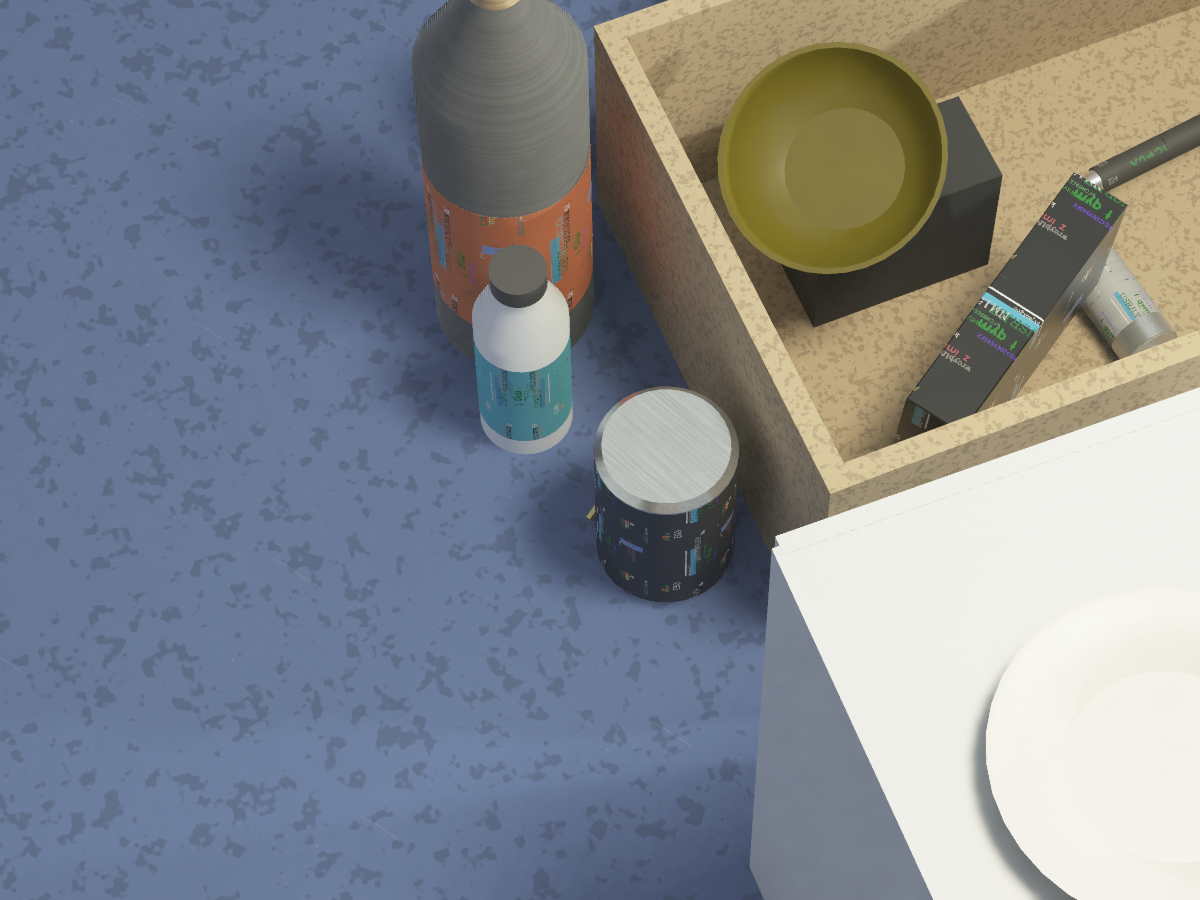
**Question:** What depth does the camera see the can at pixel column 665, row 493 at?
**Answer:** 1.76 meters

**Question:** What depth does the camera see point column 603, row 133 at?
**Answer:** 1.90 meters

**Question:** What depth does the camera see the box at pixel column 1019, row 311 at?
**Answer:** 1.80 meters

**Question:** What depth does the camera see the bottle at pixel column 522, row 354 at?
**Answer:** 1.81 meters

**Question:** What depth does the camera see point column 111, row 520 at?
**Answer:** 1.88 meters

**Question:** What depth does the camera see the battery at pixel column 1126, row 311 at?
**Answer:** 1.90 meters

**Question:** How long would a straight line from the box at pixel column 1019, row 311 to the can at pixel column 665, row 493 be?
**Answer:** 0.21 meters

